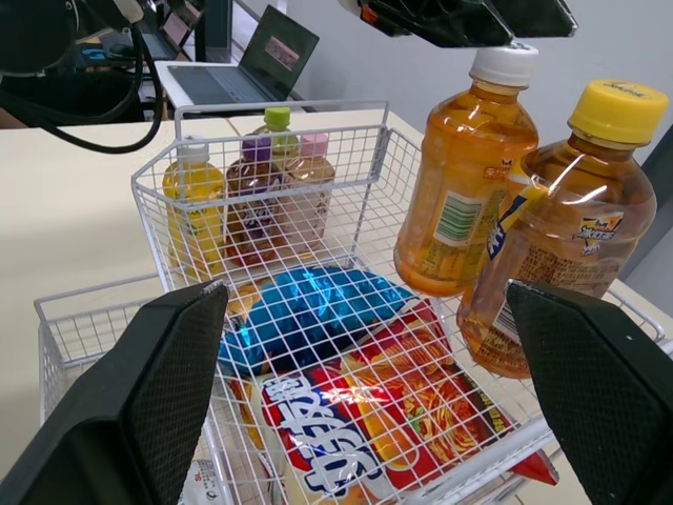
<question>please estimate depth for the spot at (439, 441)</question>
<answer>The spot at (439, 441) sits about 26.5 cm away.</answer>
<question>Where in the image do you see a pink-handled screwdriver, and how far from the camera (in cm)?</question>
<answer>I can't see the pink-handled screwdriver here.</answer>
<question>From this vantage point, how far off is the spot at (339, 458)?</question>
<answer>The camera is 25.0 cm from the spot at (339, 458).</answer>
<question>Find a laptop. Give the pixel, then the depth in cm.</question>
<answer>(272, 54), 112.8 cm</answer>
